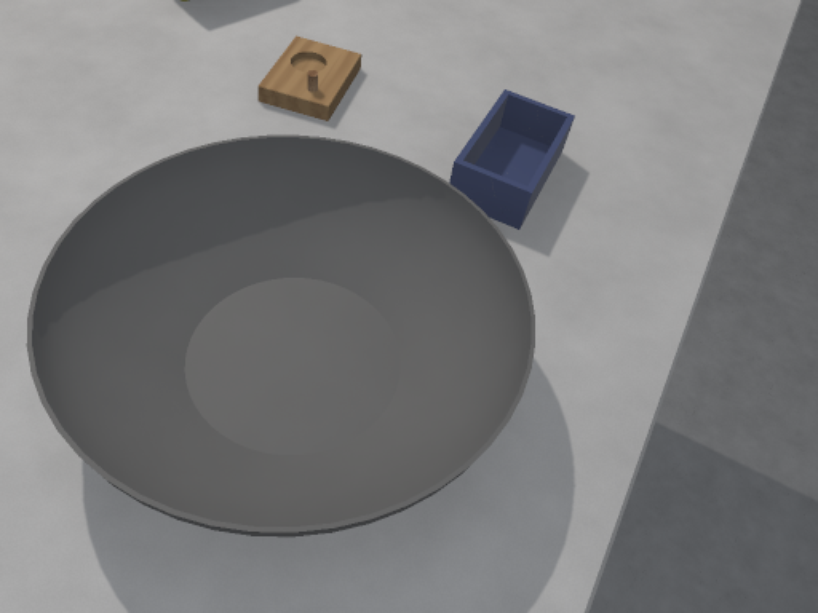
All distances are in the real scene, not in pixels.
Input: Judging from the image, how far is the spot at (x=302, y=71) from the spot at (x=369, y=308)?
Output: 19.7 centimeters
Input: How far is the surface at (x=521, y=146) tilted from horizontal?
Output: 1°
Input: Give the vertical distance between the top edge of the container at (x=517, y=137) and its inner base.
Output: 2.5 centimeters
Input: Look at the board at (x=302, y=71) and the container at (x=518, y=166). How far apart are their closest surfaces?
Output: 9.2 centimeters
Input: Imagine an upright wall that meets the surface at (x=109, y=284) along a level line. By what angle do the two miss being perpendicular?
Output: 43°
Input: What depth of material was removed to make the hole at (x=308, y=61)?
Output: 0.5 centimeters
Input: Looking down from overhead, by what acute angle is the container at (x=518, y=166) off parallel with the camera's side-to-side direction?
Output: 65°
